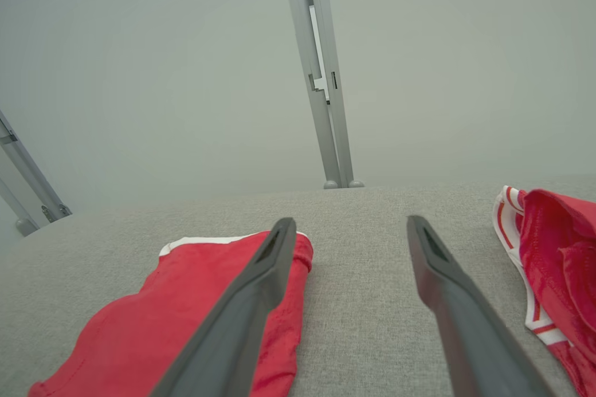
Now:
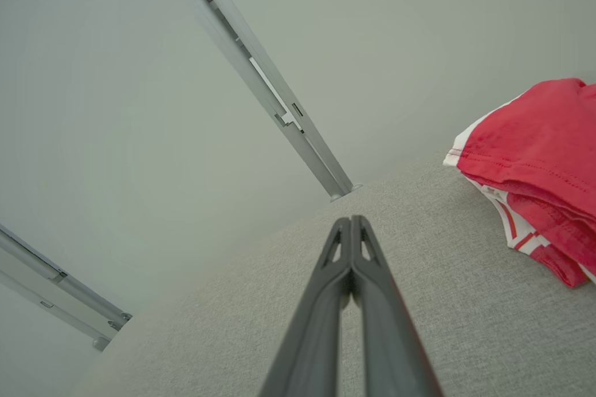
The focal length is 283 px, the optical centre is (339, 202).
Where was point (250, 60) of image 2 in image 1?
[310, 9]
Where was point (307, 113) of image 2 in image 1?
[341, 86]
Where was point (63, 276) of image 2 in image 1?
[12, 140]
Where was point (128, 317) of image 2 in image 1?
[65, 211]
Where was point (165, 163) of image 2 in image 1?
[172, 71]
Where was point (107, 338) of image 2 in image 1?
[34, 224]
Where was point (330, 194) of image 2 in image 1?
[327, 178]
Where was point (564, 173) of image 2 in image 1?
out of view
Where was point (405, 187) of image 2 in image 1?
[421, 209]
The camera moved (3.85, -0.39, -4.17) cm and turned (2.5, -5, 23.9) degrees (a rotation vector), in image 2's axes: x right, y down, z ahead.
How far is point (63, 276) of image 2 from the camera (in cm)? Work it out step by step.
Match in image 1: (12, 140)
Lens distortion: too large to triangulate
Depth ≈ 99.4 cm
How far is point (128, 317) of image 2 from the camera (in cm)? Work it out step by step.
Match in image 1: (65, 211)
Lens distortion: too large to triangulate
Depth ≈ 111.1 cm
